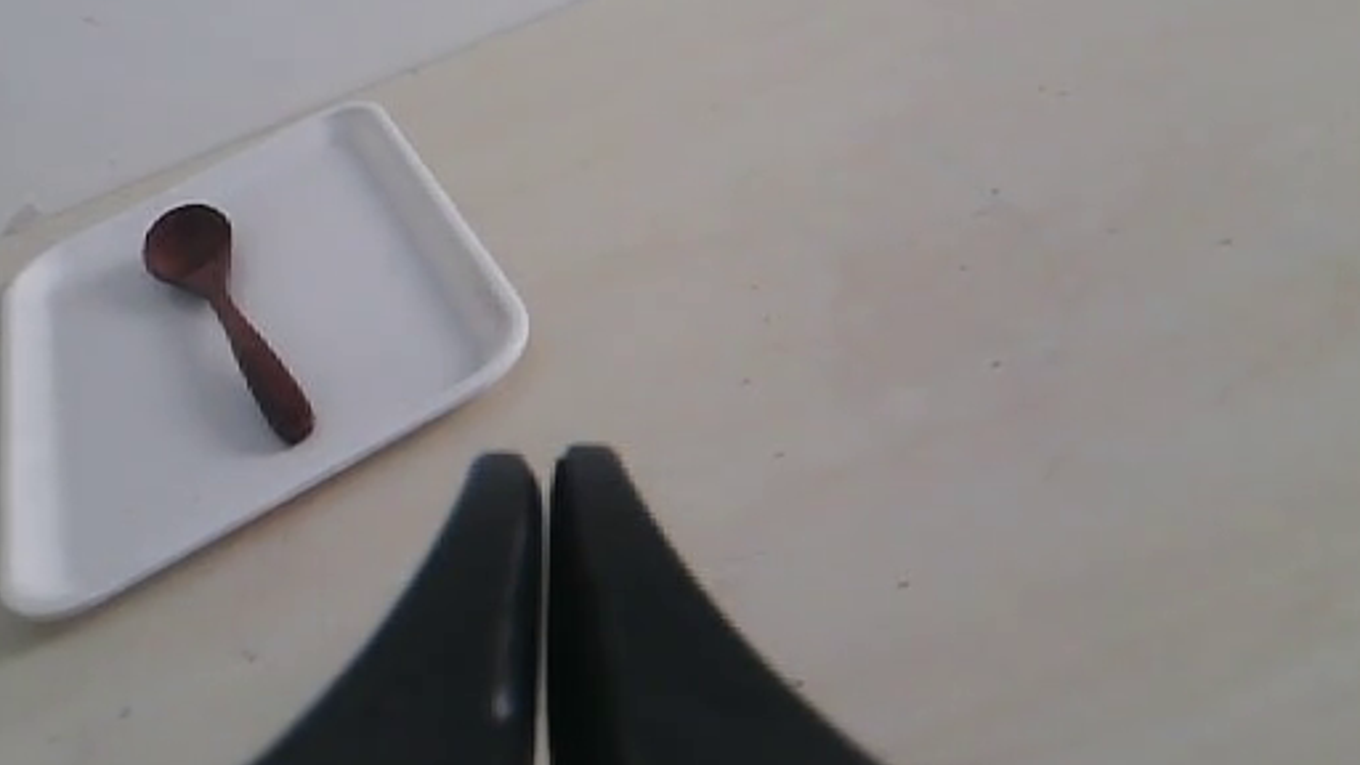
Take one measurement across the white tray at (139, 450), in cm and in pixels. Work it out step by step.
Real size ≈ 19.6 cm
Edge pixels: (2, 464), (458, 219)
Size in the image = sqrt((458 - 2)^2 + (464 - 219)^2) = 518 px
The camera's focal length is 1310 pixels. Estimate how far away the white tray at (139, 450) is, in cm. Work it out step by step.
Distance from the camera = focal length * real size / size in the image = 1310 * 19.6 / 518 = 49.6 cm
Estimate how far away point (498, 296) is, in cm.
47.9
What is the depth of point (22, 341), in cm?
57.5
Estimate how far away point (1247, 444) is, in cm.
33.3
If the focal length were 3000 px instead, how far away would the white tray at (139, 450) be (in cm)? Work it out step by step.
Distance from the camera = focal length * real size / size in the image = 3000 * 19.6 / 518 = 113.5 cm
